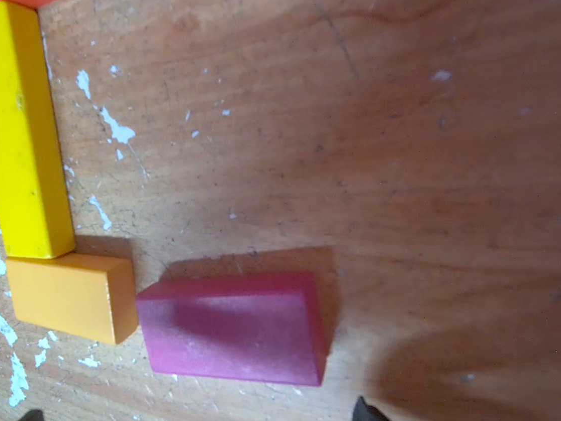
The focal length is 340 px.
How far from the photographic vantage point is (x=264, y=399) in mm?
121

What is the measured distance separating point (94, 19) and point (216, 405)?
0.466 feet

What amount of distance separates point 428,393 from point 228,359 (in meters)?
0.06

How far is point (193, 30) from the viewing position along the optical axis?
0.346ft

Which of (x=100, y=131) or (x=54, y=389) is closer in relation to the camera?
(x=100, y=131)

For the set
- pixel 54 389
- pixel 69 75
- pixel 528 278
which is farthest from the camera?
pixel 54 389

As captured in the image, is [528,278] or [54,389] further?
[54,389]

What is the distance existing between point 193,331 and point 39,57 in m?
0.11

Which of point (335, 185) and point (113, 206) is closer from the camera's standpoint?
point (335, 185)

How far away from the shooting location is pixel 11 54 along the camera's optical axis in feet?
0.35

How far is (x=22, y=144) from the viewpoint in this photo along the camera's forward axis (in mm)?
113

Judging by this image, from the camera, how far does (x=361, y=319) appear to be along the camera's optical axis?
0.11 m

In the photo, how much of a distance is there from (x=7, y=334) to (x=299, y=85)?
192 millimetres

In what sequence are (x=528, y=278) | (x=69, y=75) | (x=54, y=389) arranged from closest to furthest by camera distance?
(x=528, y=278) < (x=69, y=75) < (x=54, y=389)

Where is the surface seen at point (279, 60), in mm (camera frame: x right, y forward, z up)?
(-2, 101, 39)

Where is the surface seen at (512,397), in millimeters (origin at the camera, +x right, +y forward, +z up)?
(58, 102, -46)

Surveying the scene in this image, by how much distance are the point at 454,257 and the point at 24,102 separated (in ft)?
0.48

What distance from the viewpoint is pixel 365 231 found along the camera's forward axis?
0.339 feet

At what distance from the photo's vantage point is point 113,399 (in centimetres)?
14.2

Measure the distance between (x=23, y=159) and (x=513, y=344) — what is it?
0.540 ft

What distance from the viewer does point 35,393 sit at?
158 mm

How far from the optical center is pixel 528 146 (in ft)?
0.30

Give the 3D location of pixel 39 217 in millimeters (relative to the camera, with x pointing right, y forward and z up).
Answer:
(-95, 117, -2)
